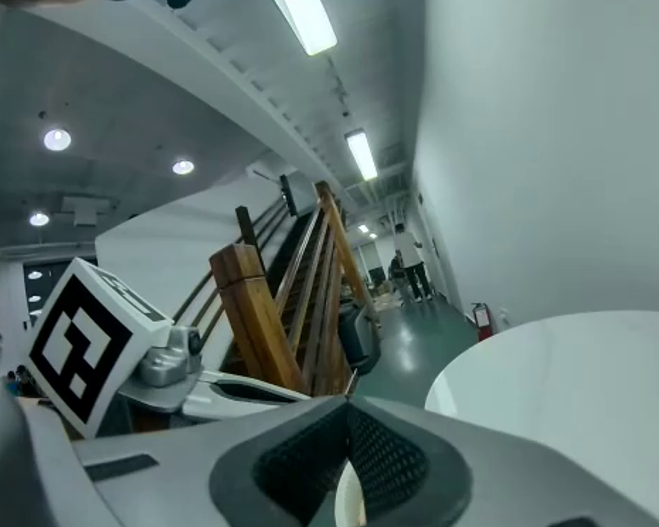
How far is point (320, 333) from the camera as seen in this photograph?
143.1 centimetres

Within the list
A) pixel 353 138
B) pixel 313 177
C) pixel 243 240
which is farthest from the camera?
pixel 243 240

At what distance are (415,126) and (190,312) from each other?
2.732 meters

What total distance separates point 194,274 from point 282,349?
178.7 cm

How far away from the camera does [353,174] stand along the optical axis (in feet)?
10.544

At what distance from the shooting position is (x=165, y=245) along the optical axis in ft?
6.450

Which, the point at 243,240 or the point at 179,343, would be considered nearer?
the point at 179,343

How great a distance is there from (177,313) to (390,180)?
3.323 metres

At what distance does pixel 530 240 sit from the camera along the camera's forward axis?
686 mm

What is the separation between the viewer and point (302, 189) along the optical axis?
481.4cm

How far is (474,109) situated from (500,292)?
1.058 m

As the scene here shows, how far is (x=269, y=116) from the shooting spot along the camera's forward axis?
152.9 cm

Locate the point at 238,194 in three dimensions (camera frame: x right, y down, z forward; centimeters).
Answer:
(-144.7, -110.6, 334.4)

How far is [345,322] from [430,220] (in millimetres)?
1793

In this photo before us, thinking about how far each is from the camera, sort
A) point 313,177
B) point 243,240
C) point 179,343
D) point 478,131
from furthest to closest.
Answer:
point 243,240 > point 313,177 > point 478,131 > point 179,343

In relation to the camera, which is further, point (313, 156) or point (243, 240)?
point (243, 240)

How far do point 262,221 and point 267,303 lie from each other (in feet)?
10.228

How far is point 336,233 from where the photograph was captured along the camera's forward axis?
2.634m

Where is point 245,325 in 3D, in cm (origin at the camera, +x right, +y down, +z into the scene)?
(-35.4, 25.0, 86.0)

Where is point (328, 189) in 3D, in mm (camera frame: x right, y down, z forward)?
(-28, -959, 2753)

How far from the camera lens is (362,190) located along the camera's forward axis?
334.7 centimetres

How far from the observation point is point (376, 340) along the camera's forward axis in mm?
2168

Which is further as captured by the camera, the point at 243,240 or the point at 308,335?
the point at 243,240
